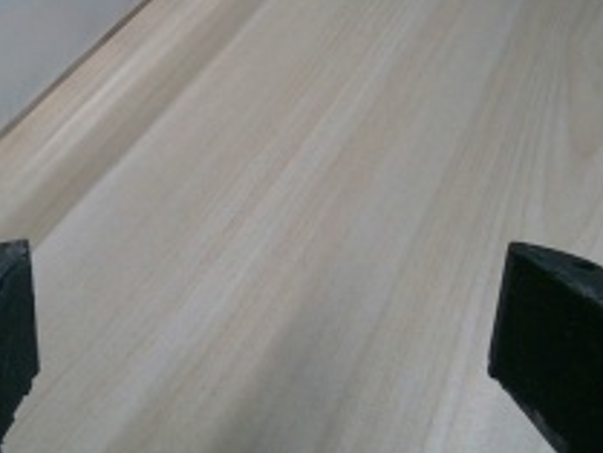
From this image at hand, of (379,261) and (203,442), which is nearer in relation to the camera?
(203,442)

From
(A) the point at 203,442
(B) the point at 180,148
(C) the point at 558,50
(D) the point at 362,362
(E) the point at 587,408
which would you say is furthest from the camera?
(C) the point at 558,50

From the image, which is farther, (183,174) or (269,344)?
(183,174)

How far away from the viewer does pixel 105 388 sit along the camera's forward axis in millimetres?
136

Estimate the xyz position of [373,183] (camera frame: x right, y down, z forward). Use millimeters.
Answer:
(20, -13, 189)

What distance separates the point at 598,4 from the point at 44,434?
0.859 ft

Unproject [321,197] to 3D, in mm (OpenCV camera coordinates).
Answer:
(5, -8, 182)

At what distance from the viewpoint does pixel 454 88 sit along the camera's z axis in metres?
0.222

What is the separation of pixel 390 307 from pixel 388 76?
87mm

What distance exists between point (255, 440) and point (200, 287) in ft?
0.130

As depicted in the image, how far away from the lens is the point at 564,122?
0.739ft

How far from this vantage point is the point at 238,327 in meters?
0.153

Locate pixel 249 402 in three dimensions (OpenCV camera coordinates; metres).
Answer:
(-0.012, 0.041, 0.144)

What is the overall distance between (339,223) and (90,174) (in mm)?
70

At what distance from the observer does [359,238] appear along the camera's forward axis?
0.177 metres

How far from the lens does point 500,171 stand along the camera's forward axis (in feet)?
0.673

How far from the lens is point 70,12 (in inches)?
5.98

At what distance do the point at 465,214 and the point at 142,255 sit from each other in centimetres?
9.5

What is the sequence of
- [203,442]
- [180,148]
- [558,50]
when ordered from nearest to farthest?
[203,442] → [180,148] → [558,50]

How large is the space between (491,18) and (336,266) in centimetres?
13.4

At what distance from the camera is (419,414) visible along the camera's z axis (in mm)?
154

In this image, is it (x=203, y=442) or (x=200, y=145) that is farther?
(x=200, y=145)

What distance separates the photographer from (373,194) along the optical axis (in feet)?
0.614
